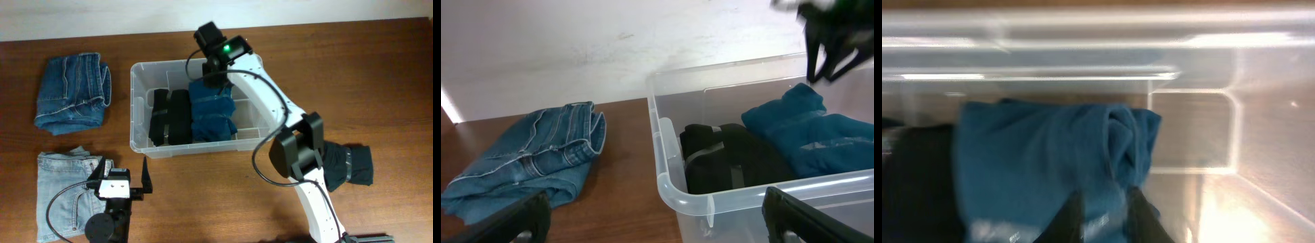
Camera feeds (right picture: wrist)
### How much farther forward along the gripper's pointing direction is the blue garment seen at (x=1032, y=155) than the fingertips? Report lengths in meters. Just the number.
0.028

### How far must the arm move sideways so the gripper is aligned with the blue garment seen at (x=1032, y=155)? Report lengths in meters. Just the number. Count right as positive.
-0.035

